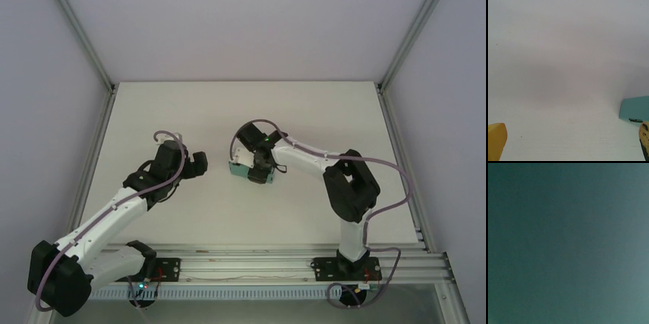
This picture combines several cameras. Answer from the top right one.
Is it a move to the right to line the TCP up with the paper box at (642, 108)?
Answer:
Yep.
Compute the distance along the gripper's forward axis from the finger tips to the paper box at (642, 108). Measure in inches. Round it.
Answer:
4 in along the approach axis.
